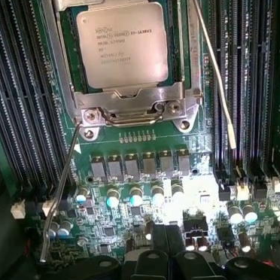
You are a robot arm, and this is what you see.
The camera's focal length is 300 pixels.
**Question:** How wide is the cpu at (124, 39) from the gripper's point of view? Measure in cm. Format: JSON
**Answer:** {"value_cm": 4}

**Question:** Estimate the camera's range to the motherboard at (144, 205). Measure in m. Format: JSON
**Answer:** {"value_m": 0.20}

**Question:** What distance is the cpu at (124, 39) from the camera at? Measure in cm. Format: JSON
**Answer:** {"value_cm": 15}

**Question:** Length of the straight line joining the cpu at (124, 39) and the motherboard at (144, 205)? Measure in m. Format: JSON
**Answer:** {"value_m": 0.11}

